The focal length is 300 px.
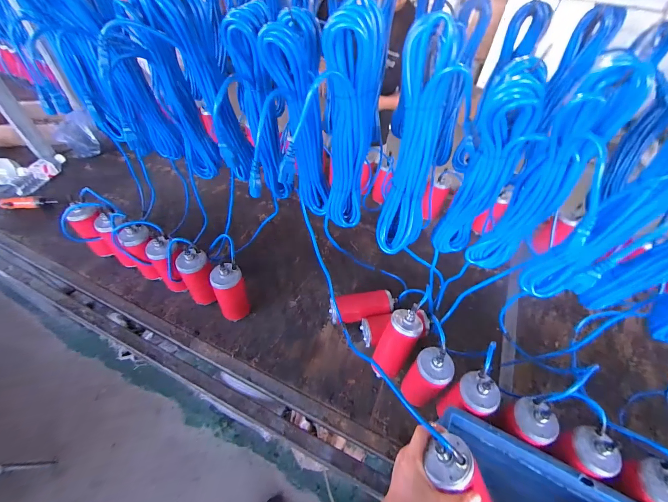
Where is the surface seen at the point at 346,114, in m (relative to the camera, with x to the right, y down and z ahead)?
(0.018, -0.202, 0.440)

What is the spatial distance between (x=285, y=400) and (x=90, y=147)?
129.1cm

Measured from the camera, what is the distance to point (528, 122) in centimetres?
35.4

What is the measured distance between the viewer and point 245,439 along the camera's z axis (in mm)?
1303

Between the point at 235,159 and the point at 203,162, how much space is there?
12.1cm

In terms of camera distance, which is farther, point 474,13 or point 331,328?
point 331,328

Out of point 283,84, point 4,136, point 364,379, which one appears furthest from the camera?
point 4,136

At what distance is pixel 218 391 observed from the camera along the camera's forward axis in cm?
68.3

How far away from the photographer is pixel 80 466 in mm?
1083

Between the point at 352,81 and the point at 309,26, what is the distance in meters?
0.099

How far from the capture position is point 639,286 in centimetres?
45.7

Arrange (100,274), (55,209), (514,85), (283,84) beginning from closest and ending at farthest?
(514,85), (283,84), (100,274), (55,209)

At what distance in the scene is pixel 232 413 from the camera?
137.3 cm

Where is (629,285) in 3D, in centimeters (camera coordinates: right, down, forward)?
(46.1, 5.4, 46.3)

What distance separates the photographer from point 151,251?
76.6cm

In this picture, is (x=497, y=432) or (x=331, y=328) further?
(x=331, y=328)

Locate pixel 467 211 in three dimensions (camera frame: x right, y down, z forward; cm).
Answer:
(22.8, -6.8, 50.7)

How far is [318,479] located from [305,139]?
1.311m

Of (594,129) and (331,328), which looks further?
(331,328)

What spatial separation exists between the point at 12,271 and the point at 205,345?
0.685m

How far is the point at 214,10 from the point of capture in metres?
0.468

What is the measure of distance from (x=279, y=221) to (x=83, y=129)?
2.844 ft

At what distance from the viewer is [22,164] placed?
1069mm
